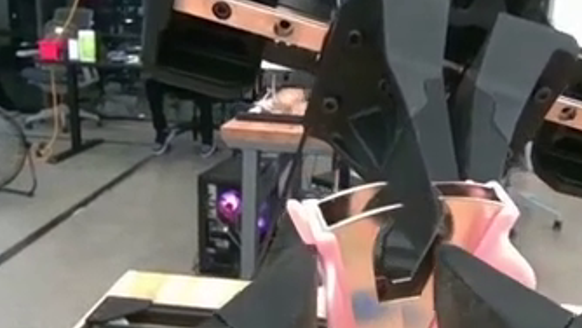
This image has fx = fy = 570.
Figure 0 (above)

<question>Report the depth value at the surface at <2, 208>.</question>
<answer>about 3.41 meters</answer>
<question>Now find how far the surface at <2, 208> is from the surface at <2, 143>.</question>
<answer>about 0.39 meters</answer>
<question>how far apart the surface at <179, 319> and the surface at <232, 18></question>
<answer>about 0.58 meters</answer>
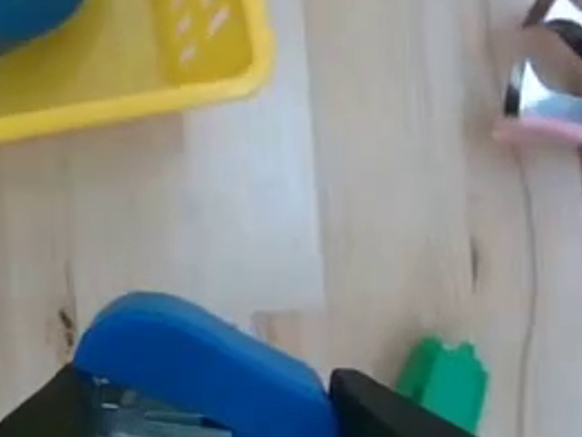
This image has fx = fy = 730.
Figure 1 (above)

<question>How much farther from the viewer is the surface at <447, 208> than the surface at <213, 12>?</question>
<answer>about 0.05 meters</answer>
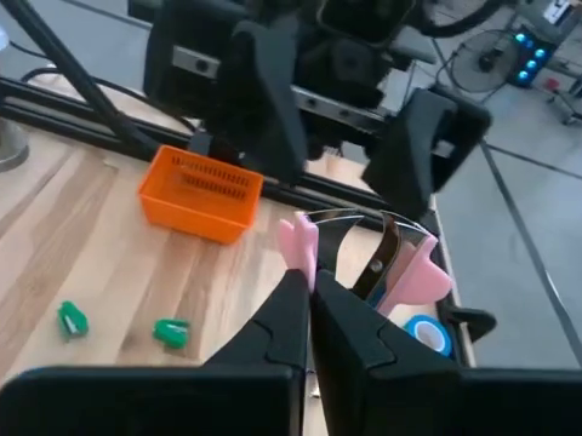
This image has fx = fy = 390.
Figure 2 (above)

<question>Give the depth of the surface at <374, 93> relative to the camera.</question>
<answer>about 0.21 meters</answer>
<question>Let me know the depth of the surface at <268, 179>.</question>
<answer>about 0.65 meters</answer>
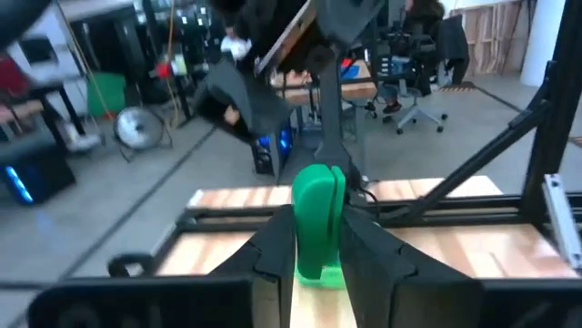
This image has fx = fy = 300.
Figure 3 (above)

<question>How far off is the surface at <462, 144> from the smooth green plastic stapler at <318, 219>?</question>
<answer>about 3.06 meters</answer>
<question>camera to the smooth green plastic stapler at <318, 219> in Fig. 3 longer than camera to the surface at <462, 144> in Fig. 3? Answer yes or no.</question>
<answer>no</answer>
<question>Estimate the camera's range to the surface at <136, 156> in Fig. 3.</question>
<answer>about 3.61 meters</answer>
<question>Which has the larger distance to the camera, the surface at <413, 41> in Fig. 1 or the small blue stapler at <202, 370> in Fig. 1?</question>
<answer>the surface at <413, 41> in Fig. 1</answer>
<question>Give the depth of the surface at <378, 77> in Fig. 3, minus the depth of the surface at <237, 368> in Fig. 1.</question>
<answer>1.85 meters</answer>
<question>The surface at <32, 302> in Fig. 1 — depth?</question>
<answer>about 0.19 meters</answer>
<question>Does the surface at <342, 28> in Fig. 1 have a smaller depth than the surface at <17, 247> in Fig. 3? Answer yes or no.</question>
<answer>yes</answer>
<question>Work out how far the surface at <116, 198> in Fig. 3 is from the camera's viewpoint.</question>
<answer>about 2.67 meters</answer>
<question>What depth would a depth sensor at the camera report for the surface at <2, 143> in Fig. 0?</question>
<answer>about 3.47 meters</answer>
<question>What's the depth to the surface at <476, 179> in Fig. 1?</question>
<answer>about 0.22 meters</answer>
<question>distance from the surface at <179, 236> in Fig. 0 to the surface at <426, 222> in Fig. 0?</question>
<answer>about 3.02 meters</answer>
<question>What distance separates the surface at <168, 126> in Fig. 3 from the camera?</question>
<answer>about 4.43 meters</answer>
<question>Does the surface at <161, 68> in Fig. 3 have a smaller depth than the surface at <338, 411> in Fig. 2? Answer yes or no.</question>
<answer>no</answer>
